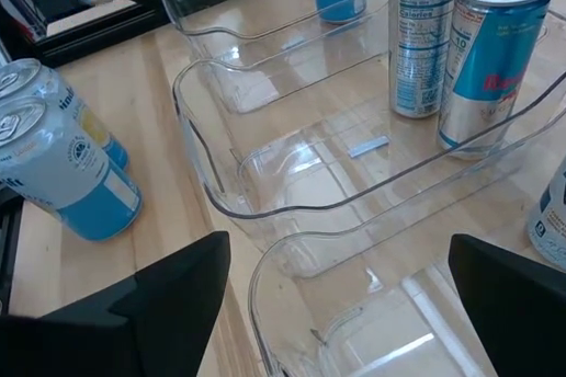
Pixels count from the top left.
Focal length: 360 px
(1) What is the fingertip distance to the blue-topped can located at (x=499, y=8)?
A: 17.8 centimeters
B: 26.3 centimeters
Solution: A: 17.8 centimeters
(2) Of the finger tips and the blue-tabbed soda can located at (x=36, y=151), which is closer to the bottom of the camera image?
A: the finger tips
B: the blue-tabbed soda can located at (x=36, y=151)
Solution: A: the finger tips
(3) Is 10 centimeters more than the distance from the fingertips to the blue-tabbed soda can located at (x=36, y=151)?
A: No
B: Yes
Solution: A: No
